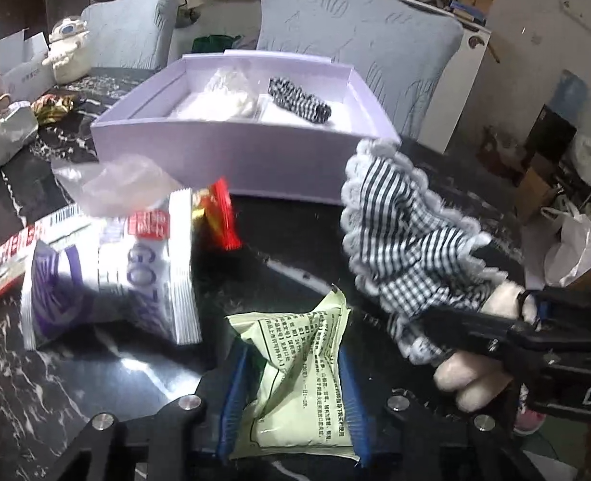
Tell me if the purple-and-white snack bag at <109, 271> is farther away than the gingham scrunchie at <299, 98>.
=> No.
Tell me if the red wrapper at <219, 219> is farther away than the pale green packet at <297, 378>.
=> Yes.
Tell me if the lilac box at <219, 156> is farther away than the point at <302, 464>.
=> Yes.
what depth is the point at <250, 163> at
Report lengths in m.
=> Roughly 0.195 m.
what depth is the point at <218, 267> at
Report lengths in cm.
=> Roughly 17.1 cm.
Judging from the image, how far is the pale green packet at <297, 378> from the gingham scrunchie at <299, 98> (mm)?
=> Roughly 296 mm.
